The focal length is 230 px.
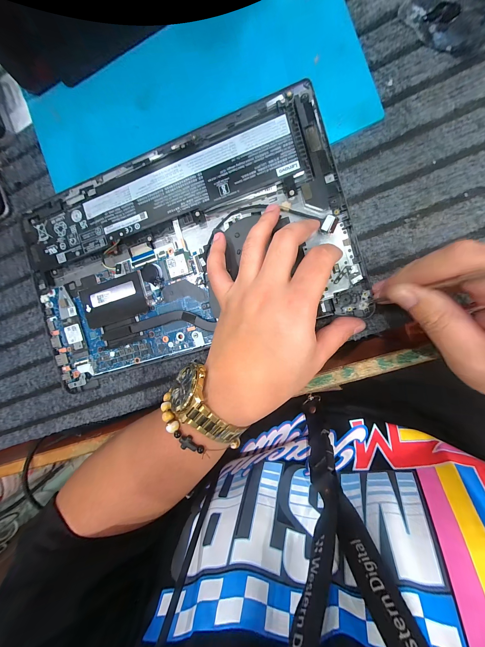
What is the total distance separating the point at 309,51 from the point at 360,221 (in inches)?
6.66

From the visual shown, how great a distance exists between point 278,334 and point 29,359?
1.087 ft

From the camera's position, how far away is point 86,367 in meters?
0.271

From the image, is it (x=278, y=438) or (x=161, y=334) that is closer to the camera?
(x=161, y=334)

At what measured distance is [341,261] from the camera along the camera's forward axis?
219mm

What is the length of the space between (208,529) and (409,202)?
0.345 meters

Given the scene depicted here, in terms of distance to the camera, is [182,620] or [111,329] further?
[111,329]

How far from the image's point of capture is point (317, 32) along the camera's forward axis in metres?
0.215

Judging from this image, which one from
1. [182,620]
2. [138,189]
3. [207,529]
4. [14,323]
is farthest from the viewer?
[14,323]

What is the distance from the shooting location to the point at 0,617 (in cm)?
17.1

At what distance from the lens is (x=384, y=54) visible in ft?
0.681

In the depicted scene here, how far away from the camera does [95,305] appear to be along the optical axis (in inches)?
10.16

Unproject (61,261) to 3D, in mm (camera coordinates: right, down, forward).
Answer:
(-210, -72, 265)

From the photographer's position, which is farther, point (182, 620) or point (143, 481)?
point (143, 481)

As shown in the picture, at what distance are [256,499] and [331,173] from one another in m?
0.313

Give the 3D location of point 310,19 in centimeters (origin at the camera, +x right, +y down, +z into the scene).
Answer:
(6.4, -28.7, 21.5)

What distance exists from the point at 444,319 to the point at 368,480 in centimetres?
18.0

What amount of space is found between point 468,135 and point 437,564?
1.121 feet

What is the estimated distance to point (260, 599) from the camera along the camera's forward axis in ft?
0.511

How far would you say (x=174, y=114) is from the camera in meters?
0.258

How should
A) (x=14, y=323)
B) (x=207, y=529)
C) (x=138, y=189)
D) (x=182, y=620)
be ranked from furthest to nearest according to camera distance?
(x=14, y=323) → (x=138, y=189) → (x=207, y=529) → (x=182, y=620)

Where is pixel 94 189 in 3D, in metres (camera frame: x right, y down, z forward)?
(-0.166, -0.150, 0.255)

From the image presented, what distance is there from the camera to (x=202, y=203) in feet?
0.759
